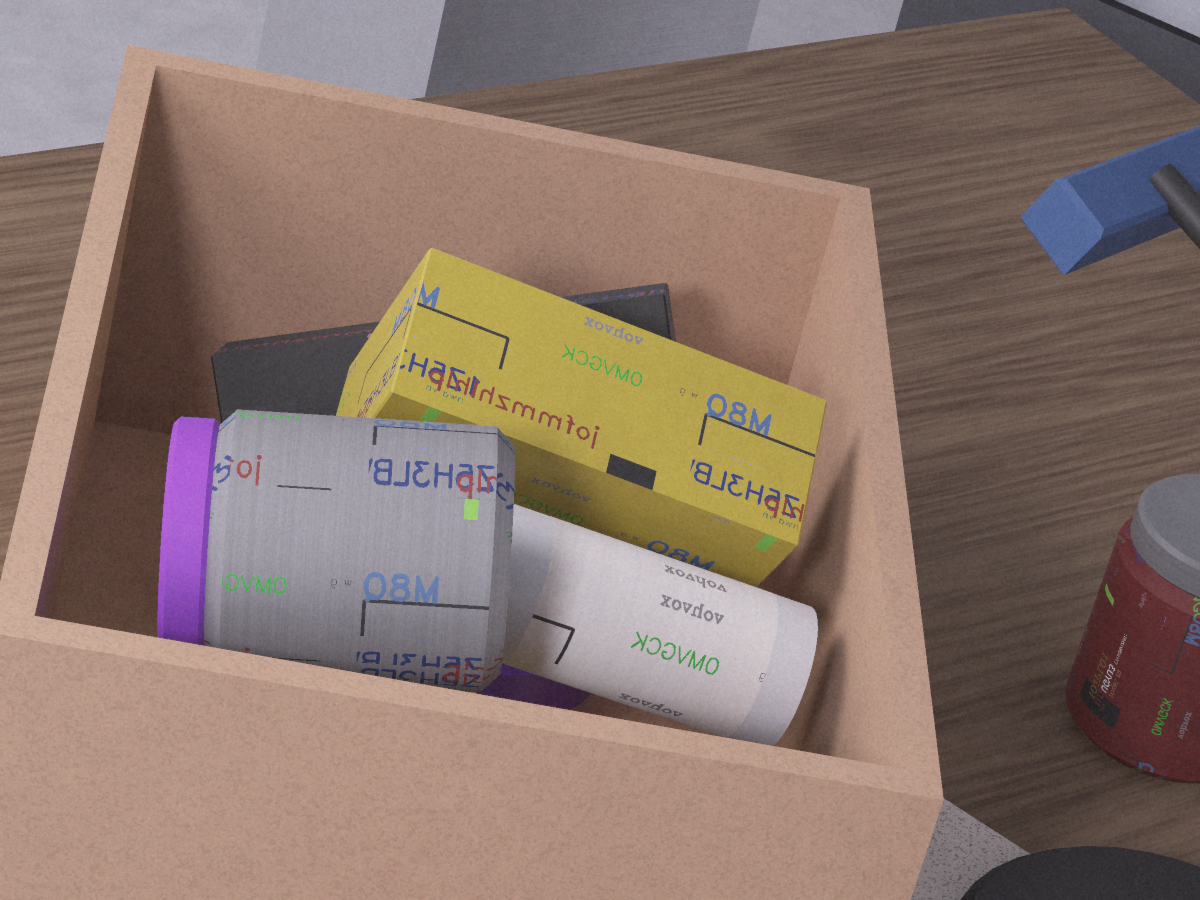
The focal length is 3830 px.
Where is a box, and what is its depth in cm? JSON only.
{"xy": [599, 416], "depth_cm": 134.1}
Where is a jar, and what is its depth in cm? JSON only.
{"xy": [341, 543], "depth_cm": 120.4}
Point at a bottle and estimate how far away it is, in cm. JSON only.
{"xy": [654, 631], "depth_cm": 130.4}
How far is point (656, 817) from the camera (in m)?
1.20
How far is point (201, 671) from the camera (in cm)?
117.1
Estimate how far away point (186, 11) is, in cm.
342.7
